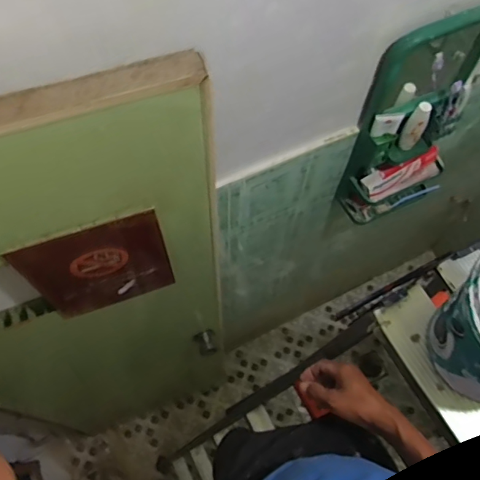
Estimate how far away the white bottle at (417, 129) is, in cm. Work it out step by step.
Edges: (429, 102), (400, 149)
Physical span ≈ 12.2 cm
Apparent span = sqrt((429 - 400)^2 + (149 - 102)^2) = 55 px
Focal length ≈ 480 px
Depth = focal length * physical span / apparent span = 480 * 12.2 / 55 = 106.5 cm
